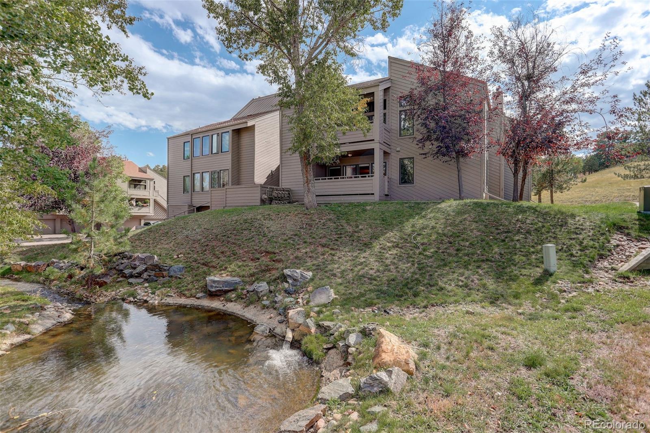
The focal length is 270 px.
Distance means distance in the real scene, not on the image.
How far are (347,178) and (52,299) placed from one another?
14.8m

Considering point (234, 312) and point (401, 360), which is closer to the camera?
point (401, 360)

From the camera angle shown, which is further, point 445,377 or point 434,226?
point 434,226

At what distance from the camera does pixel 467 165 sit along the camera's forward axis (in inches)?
628

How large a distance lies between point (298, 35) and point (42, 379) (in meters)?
15.7

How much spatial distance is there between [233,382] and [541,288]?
320 inches

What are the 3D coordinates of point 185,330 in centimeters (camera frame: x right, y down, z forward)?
(-408, 336, 805)

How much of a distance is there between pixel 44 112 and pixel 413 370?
10349 millimetres

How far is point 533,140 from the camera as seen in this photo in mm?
13273

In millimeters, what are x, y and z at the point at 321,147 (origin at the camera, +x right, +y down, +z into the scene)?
(-156, -3521, 14016)

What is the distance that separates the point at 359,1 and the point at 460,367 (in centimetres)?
1511

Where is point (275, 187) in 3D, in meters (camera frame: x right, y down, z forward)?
(-3.41, -1.96, 18.78)

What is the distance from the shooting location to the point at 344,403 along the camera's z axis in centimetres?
425

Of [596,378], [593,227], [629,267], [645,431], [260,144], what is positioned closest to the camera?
[645,431]

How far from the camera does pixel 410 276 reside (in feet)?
29.4

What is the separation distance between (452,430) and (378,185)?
13699 mm

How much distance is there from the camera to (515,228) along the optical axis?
425 inches

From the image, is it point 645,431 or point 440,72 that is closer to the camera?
point 645,431

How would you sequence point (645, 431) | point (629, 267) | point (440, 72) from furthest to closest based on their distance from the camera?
point (440, 72) → point (629, 267) → point (645, 431)

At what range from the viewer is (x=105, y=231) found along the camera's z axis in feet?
37.6

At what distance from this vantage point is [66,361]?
21.0ft

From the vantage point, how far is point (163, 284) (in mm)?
11562

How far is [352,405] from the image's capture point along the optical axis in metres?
4.12
